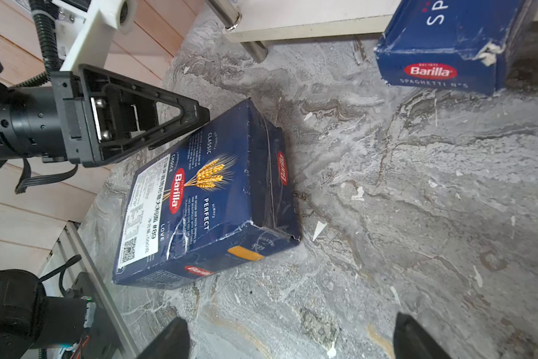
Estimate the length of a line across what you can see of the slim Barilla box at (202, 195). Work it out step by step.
Real size: about 19.8 cm
Endpoints: (123, 222), (287, 168)
Size in pixels = sqrt((287 - 123)^2 + (222 - 168)^2) = 173 px
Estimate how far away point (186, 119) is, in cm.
21.7
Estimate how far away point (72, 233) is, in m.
0.60
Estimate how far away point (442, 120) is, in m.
0.23
